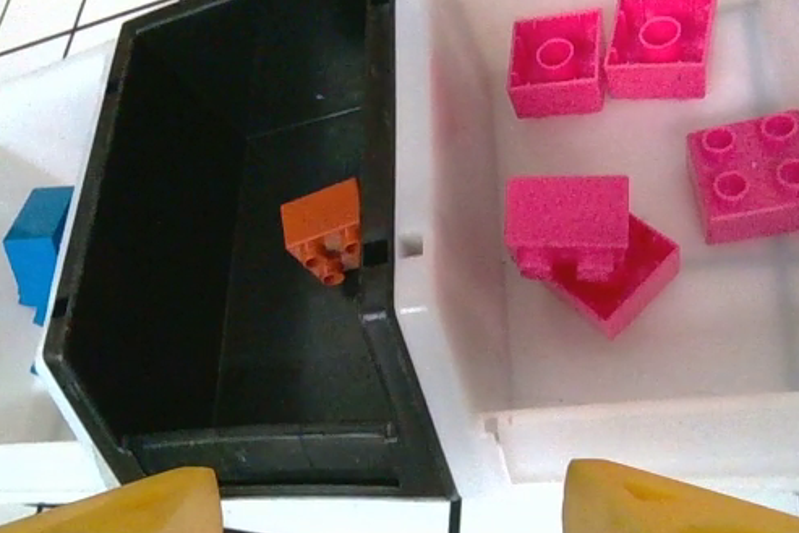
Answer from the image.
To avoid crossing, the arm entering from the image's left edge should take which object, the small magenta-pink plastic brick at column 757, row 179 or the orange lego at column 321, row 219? the orange lego
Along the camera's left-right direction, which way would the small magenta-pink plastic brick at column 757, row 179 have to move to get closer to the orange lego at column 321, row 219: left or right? left
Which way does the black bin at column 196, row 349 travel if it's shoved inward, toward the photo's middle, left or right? right
